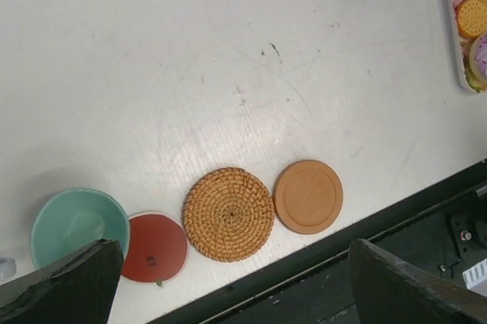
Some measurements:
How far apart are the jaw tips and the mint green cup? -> 30.8 centimeters.
